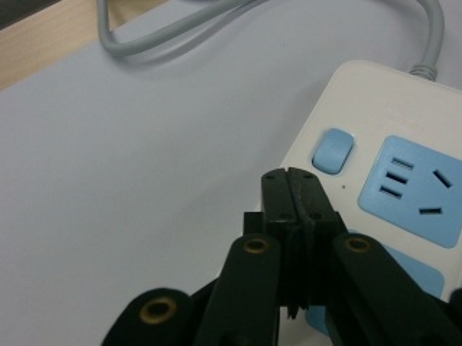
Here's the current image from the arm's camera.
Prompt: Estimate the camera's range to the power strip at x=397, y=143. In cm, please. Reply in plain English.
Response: The range from the camera to the power strip at x=397, y=143 is 12.2 centimeters.

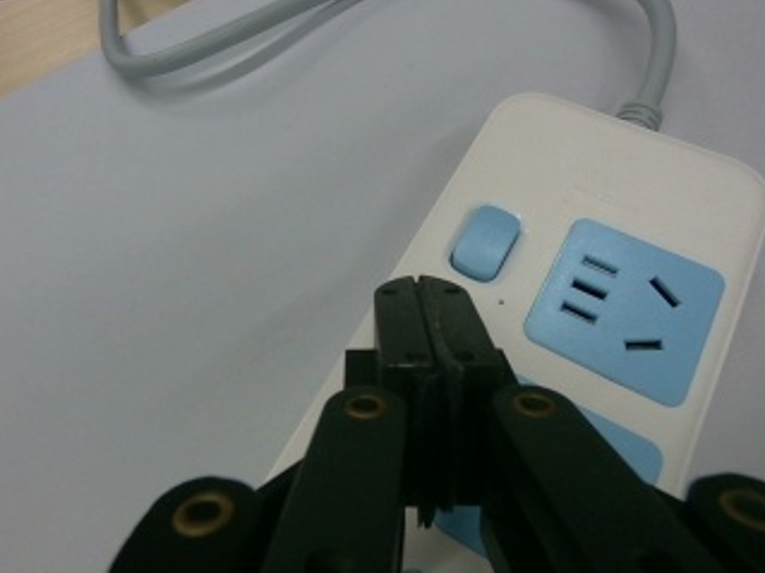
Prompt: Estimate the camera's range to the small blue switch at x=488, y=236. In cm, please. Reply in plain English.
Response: The range from the camera to the small blue switch at x=488, y=236 is 12.3 centimeters.

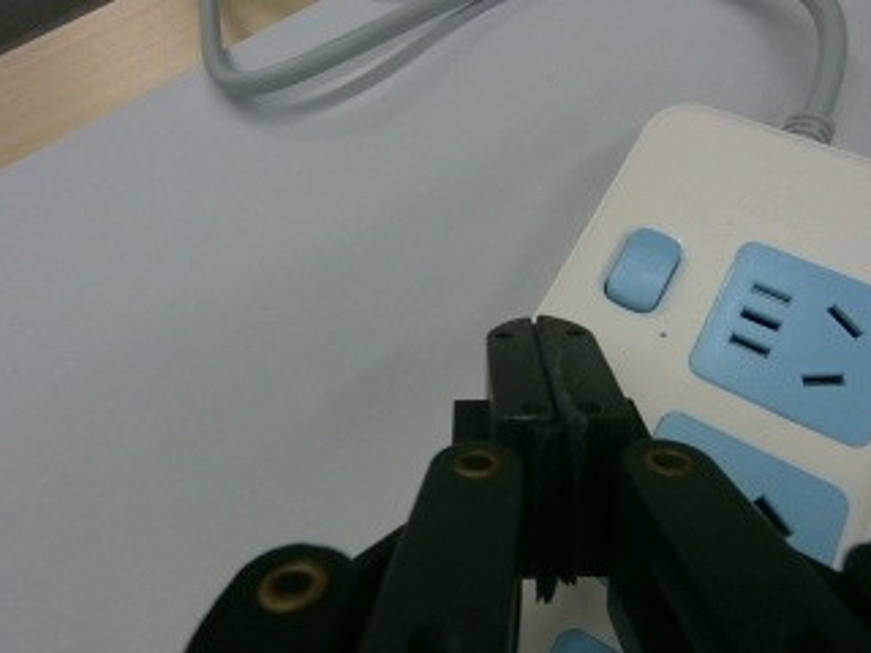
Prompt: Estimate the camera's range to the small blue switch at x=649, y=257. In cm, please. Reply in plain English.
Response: The range from the camera to the small blue switch at x=649, y=257 is 12.5 centimeters.

